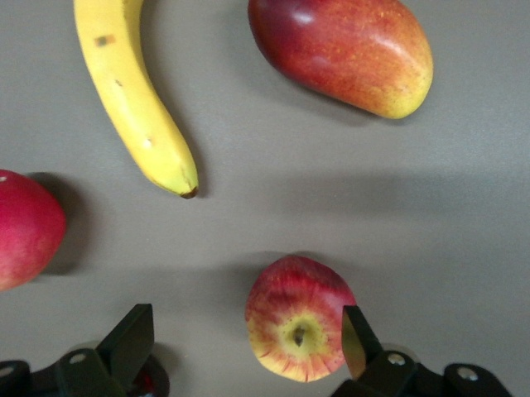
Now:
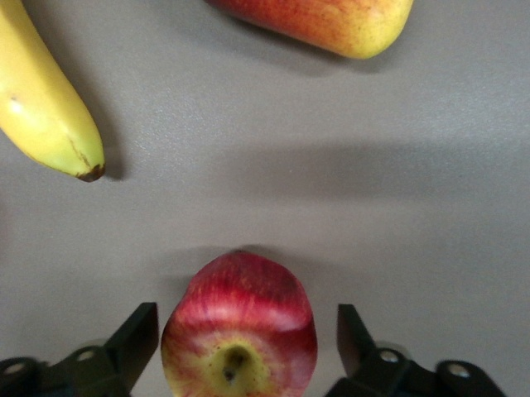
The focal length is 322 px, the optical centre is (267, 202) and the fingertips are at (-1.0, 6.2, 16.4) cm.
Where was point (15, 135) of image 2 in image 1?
[146, 164]
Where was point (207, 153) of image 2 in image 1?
[272, 180]
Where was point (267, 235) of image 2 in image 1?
[315, 244]
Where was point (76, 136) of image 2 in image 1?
[185, 165]
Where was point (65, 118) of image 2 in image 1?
[180, 153]
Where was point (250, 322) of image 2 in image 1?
[315, 301]
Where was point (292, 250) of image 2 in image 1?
[333, 256]
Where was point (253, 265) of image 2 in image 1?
[309, 265]
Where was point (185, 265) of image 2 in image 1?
[250, 265]
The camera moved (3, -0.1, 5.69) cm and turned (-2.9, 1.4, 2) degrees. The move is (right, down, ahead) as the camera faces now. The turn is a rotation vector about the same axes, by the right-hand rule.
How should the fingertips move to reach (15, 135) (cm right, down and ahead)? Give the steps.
In image 1: (146, 164)
Lens distortion: small
Without the rotation = (146, 164) rotated by (2.9, -1.4, -2) degrees = (134, 151)
Disparity in x = 134 - 15 = 119 px
Pixels from centre = 134 - 267 = -133 px
Depth = (focal length · move right - pixels from centre · move ahead) / disparity = (322 · 3 - (-133) · 5.69) / 119 = (966 - (-756.77)) / 119 = 1722.77 / 119 = 14.5 cm
Right of the camera ≈ -11.5 cm
Down from the camera ≈ -3.1 cm
Offset = (right, down, depth) - fingertips = (-11.5, -3.1, 14.5) - (-1.0, 6.2, 16.4) = (-10.5, -9.3, -1.9) cm
If I closed now, would that point be between the fingertips? no
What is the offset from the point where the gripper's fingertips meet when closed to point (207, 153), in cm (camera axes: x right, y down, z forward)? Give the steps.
In image 1: (272, 180)
Lens distortion: small
Without the rotation = (272, 180) rotated by (2.9, -1.4, -2) degrees = (263, 164)
Disparity in x = 263 - 207 = 56 px
Pixels from centre = 263 - 267 = -4 px
Depth = (focal length · move right - pixels from centre · move ahead) / disparity = (322 · 3 - (-4) · 5.69) / 56 = (966 - (-22.76)) / 56 = 988.76 / 56 = 17.7 cm
Right of the camera = (x - centre x) · depth / focal length = (207 - 267) · 17.7 / 322 = -3.3 cm
Down from the camera = (y - centre y) · depth / focal length = (153 - 202) · 17.7 / 322 = -2.7 cm
Offset = (right, down, depth) - fingertips = (-3.3, -2.7, 17.7) - (-1.0, 6.2, 16.4) = (-2.3, -8.9, 1.3) cm
If I closed now, would that point be between the fingertips? no
